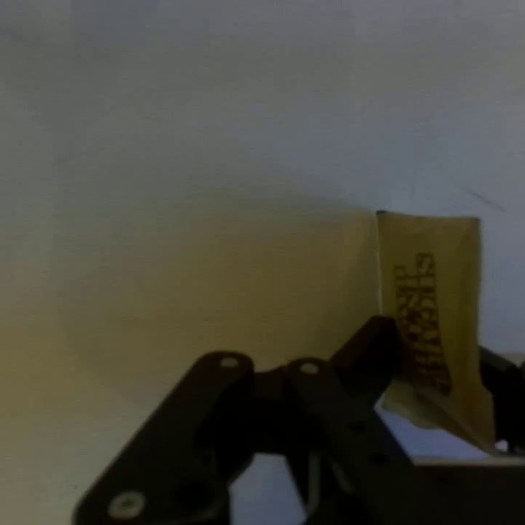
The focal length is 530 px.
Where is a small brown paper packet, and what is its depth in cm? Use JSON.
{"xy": [431, 291], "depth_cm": 13.3}
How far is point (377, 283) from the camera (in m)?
0.163
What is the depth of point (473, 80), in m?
0.153
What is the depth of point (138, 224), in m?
0.160
